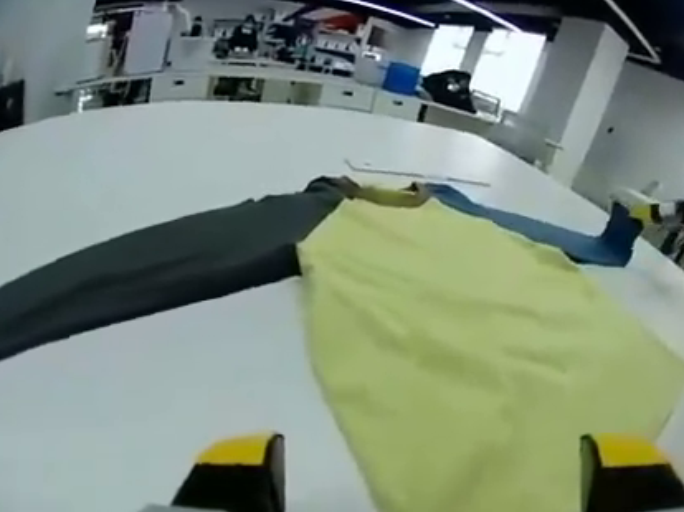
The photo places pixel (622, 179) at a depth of 3.62 metres.
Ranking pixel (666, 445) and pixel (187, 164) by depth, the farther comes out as pixel (187, 164).
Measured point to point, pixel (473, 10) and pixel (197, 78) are 5.46 metres apart.
